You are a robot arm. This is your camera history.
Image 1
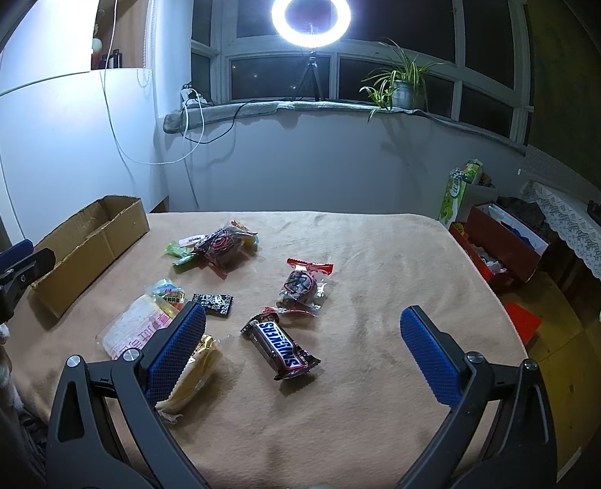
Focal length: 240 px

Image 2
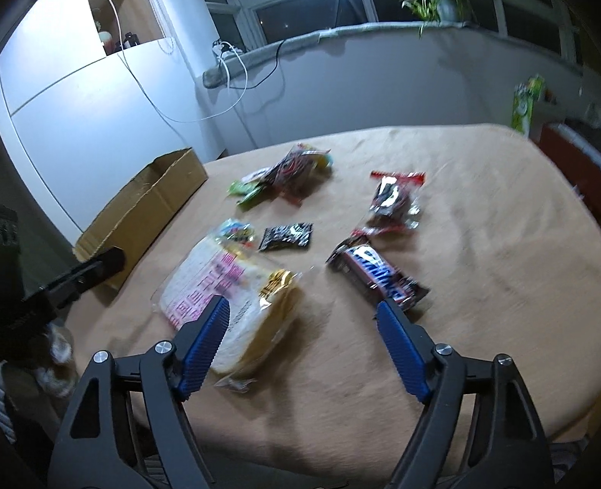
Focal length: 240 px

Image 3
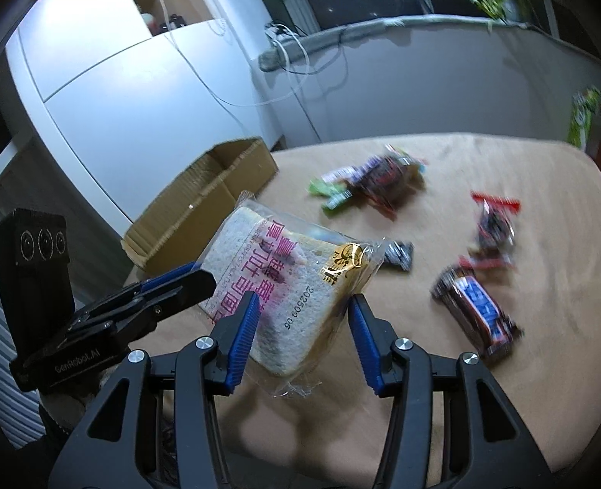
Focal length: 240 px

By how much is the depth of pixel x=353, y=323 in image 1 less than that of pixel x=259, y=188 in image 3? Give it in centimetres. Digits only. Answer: 11.2
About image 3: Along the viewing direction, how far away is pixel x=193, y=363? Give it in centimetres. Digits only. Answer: 6.4
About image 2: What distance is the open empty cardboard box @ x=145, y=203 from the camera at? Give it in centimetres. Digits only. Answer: 27.7
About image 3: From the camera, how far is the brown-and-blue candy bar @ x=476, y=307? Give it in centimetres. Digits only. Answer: 12.4
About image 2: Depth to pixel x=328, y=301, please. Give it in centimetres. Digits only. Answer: 17.2
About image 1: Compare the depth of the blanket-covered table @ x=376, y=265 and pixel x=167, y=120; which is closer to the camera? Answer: blanket-covered table @ x=376, y=265
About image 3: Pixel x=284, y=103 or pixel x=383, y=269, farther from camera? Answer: pixel x=284, y=103
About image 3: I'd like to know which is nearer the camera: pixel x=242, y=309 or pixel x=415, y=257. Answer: pixel x=242, y=309
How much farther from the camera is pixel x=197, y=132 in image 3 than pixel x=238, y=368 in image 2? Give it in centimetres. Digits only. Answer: 38.5
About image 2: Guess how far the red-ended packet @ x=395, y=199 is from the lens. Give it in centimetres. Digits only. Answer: 18.4
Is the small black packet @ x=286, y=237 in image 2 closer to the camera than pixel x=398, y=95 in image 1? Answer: Yes.
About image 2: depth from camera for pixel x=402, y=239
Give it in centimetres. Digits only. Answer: 18.8
